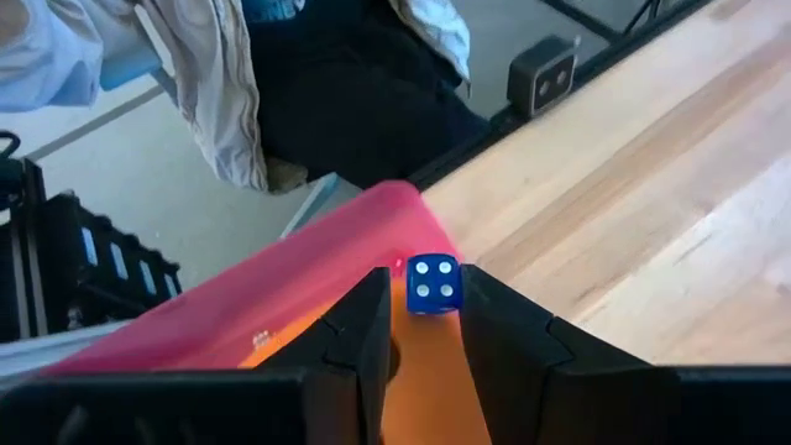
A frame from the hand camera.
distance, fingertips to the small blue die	0.7 cm
